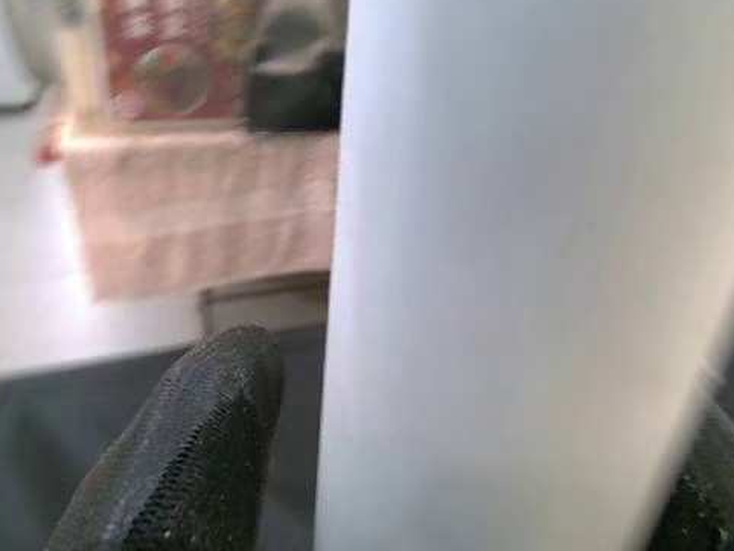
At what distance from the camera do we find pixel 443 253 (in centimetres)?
5.1

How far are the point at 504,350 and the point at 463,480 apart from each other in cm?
1.4

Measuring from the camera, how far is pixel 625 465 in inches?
2.29

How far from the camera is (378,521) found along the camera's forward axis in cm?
6.1

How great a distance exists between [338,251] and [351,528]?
0.093 ft

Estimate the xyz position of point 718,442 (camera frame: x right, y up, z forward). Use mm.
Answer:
(38, -18, 67)

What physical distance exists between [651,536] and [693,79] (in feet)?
0.15

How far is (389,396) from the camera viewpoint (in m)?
0.06

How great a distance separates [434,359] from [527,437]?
11mm

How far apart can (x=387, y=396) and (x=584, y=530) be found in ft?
0.08

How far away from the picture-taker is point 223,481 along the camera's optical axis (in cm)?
6.7

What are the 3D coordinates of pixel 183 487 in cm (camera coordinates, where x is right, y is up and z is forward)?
(-1.9, -2.2, 6.2)

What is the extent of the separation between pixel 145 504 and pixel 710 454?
58 millimetres

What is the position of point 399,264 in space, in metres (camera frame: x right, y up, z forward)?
(0.003, 0.001, 0.053)

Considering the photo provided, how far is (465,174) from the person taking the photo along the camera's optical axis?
0.05m

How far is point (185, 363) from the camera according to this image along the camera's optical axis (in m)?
0.08

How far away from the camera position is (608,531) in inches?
2.39

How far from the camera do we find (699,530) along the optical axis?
0.06 m
